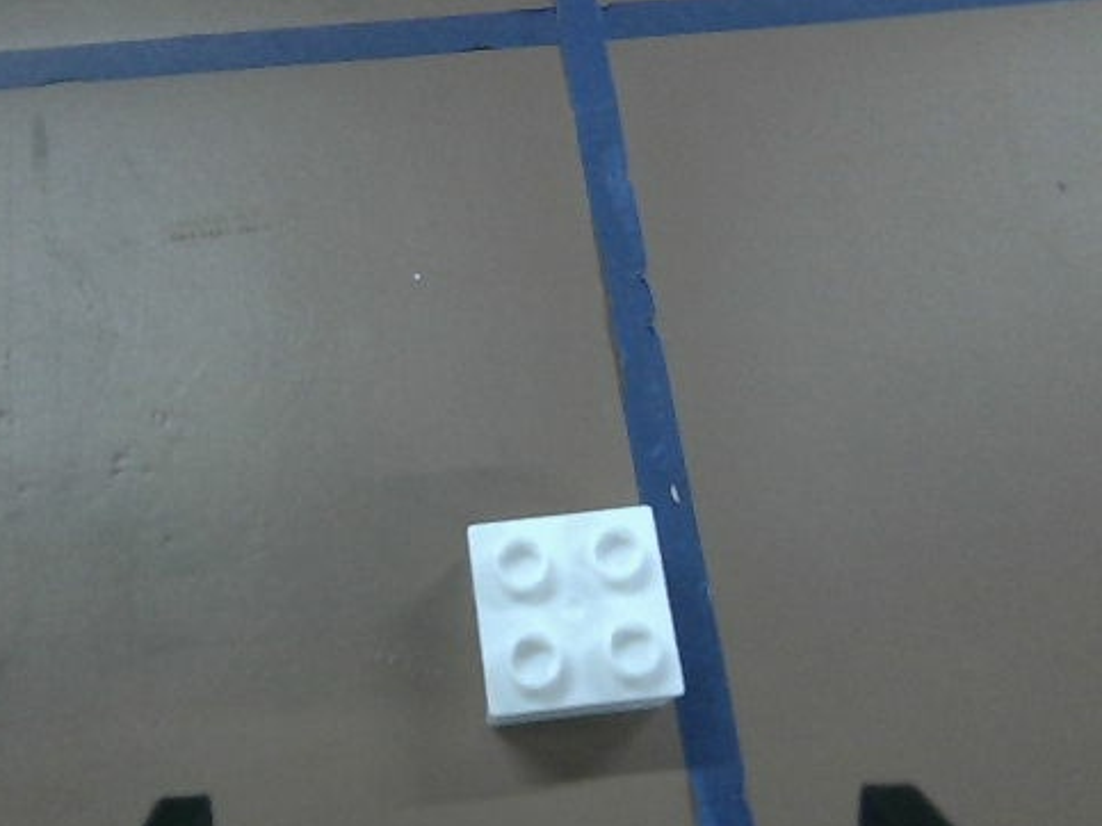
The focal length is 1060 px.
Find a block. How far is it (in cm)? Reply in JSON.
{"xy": [576, 635], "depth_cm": 17.3}
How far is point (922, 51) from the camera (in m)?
0.237
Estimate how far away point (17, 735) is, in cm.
18.7
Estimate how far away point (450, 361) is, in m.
0.211
